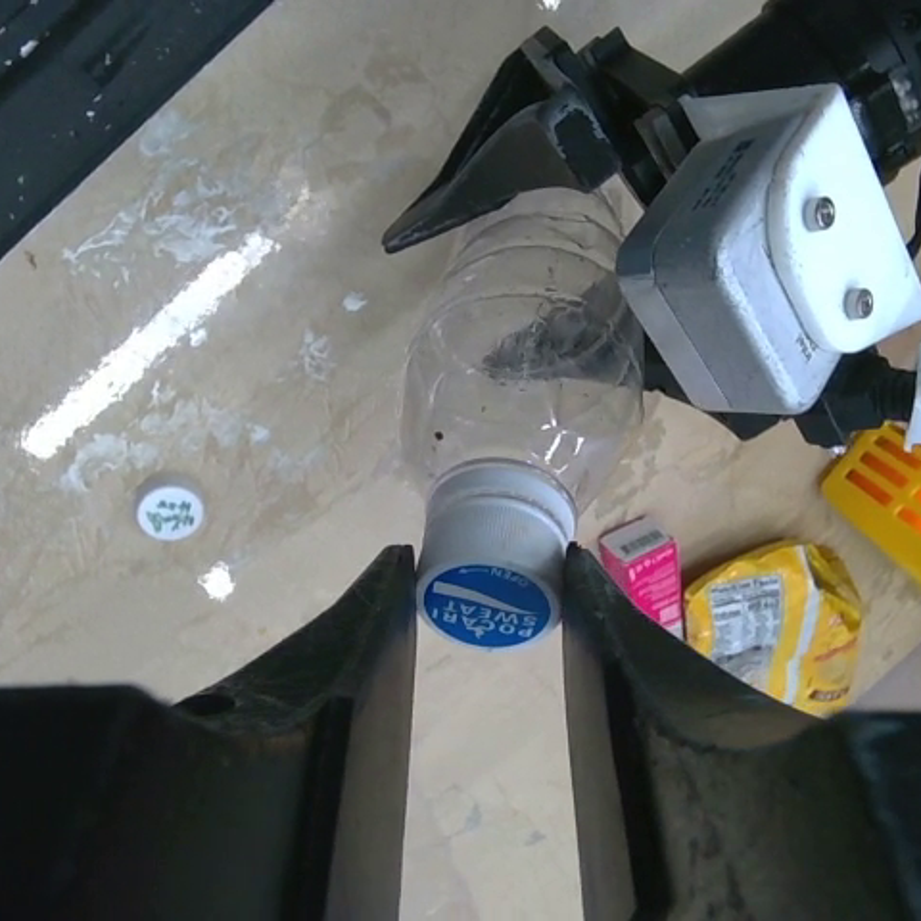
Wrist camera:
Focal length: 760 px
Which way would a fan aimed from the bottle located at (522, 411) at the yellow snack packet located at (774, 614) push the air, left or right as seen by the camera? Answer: Right
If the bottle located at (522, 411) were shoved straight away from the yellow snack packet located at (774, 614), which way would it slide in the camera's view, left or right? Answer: Left
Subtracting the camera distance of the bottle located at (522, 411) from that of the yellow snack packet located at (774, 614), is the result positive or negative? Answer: Positive
